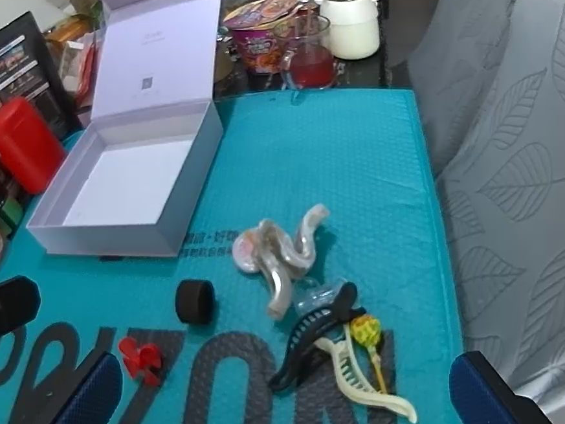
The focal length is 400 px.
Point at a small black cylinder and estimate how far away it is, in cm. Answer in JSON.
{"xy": [194, 303], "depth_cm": 35.8}
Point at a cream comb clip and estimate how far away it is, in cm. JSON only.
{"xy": [362, 380], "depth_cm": 30.3}
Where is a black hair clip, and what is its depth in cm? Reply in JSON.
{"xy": [313, 334], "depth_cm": 33.2}
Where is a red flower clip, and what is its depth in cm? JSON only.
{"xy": [140, 359], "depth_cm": 34.8}
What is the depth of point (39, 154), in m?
0.559
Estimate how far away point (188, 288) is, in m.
0.365
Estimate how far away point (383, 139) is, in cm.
48.5
